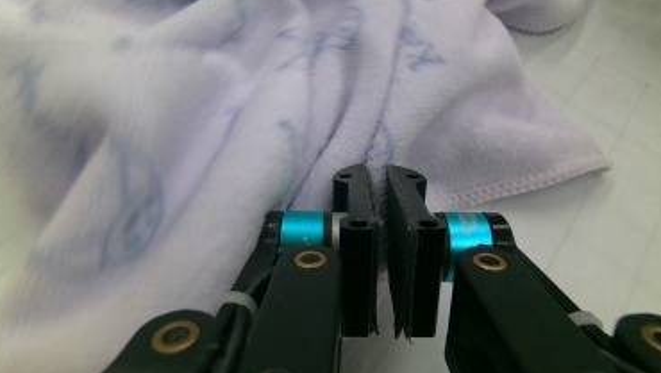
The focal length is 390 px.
Operator: what is distance of pixel (68, 341) to the camera
(Unit: metres)
Robot: Estimated at 0.076 meters.
Operator: How far into the scene is pixel (608, 273), counting from the camera, in metres?
Robot: About 0.121 meters from the camera.
Operator: Pick the nearer of pixel (92, 257) and pixel (102, 16).
Robot: Pixel (92, 257), I think.
